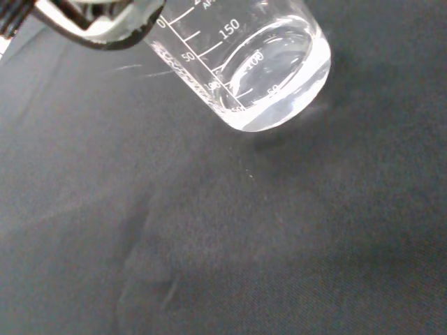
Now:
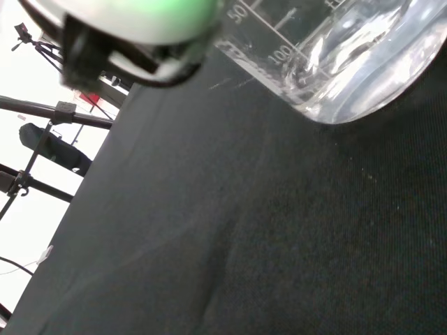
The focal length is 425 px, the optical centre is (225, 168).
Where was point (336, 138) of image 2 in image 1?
[231, 144]
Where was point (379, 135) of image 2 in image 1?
[259, 148]
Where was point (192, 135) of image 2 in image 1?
[100, 111]
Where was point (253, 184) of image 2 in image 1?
[165, 167]
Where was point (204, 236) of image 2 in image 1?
[122, 203]
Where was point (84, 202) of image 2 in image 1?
out of view
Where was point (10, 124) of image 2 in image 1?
out of view
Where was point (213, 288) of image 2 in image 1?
[132, 243]
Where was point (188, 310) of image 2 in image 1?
[110, 259]
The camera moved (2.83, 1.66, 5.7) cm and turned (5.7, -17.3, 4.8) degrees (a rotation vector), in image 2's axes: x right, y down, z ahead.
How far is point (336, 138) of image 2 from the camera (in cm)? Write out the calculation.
In image 1: (231, 144)
Lens distortion: small
Without the rotation = (231, 144) rotated by (-5.7, 17.3, -4.8) degrees = (364, 180)
Disparity in y = 180 - 138 = 42 px
Pixels from centre = 180 - 168 = 12 px
Depth = (focal length * move down - pixels from centre * move ahead) / disparity = (425 * 1.66 - 12 * 5.7) / 42 = (705.5 - 68.4) / 42 = 637.1 / 42 = 15.2 cm
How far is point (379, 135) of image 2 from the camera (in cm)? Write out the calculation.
In image 1: (259, 148)
Lens distortion: small
Without the rotation = (259, 148) rotated by (-5.7, 17.3, -4.8) degrees = (395, 182)
Disparity in y = 182 - 135 = 47 px
Pixels from centre = 182 - 168 = 14 px
Depth = (focal length * move down - pixels from centre * move ahead) / disparity = (425 * 1.66 - 14 * 5.7) / 47 = (705.5 - 79.8) / 47 = 625.7 / 47 = 13.3 cm
